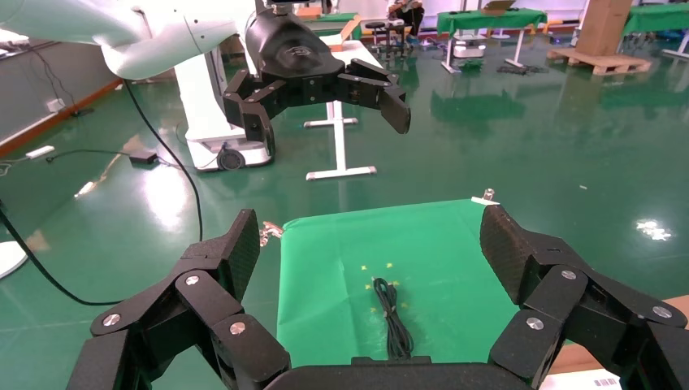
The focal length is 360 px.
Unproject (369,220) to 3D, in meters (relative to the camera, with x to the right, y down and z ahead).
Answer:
(0.060, 0.057, 0.945)

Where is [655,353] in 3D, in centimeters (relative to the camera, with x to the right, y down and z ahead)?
(7.0, 3.5, 7.9)

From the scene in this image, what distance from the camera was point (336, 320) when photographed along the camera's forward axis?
0.69 meters

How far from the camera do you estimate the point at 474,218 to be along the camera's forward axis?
3.076ft

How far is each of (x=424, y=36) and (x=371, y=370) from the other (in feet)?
18.11

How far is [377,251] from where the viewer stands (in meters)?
0.85

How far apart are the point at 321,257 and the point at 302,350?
0.24m

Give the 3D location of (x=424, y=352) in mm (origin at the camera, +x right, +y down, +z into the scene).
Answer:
(137, 270, 622)

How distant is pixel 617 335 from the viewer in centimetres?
9.2

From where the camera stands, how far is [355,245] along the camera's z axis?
0.87 metres

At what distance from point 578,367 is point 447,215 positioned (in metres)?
0.46

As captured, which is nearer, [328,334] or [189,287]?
[189,287]

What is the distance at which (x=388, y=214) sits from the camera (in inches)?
37.99

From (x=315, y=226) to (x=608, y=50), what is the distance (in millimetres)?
4997

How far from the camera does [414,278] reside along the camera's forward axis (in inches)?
30.33

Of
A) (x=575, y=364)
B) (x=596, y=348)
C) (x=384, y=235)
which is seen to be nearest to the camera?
(x=596, y=348)

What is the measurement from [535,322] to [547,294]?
0.55 inches

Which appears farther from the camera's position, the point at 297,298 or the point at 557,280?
the point at 297,298

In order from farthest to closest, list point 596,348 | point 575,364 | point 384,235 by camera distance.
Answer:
point 384,235, point 575,364, point 596,348

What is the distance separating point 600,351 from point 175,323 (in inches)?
4.61

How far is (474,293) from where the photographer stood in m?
0.72

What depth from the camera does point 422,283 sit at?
754 millimetres
